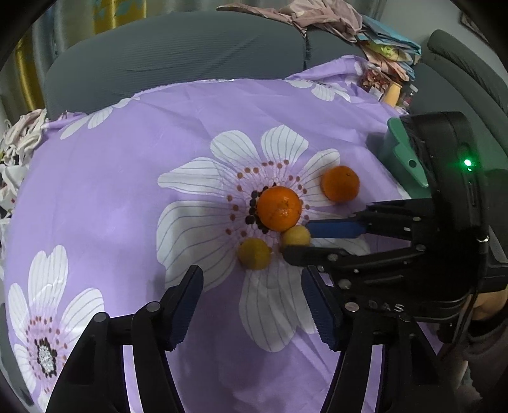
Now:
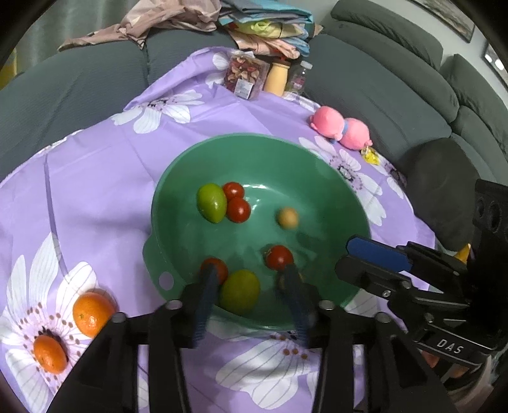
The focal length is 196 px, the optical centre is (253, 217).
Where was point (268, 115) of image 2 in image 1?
hidden
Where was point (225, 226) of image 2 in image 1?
hidden
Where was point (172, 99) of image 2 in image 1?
[329, 85]
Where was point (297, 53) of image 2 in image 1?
[407, 77]
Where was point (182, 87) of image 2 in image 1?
[330, 78]
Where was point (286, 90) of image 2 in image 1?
[397, 104]
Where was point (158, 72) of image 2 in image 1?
[315, 61]
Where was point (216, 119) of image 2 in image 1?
[368, 110]
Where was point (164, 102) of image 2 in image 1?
[324, 85]
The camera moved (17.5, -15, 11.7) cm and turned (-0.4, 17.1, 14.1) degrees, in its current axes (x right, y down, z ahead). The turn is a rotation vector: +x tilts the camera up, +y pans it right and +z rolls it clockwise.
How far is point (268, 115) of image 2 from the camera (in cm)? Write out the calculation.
Match in image 1: hidden, so can't triangulate
Depth: about 44.6 cm
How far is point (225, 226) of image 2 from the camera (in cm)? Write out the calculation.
Match in image 1: hidden, so can't triangulate
Depth: about 23.0 cm
